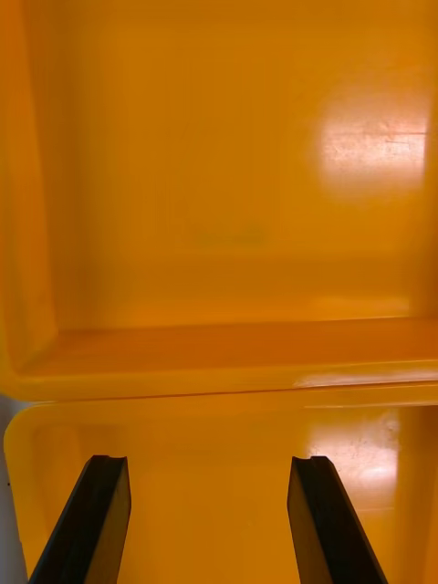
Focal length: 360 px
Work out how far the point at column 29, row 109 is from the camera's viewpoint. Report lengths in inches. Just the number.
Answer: 8.8
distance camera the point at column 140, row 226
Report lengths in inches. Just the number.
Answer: 9.7
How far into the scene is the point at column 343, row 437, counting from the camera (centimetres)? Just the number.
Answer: 29.9
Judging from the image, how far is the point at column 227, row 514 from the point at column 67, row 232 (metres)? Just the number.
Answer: 0.265
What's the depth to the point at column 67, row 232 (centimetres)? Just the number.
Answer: 24.5
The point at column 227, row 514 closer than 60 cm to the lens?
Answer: Yes
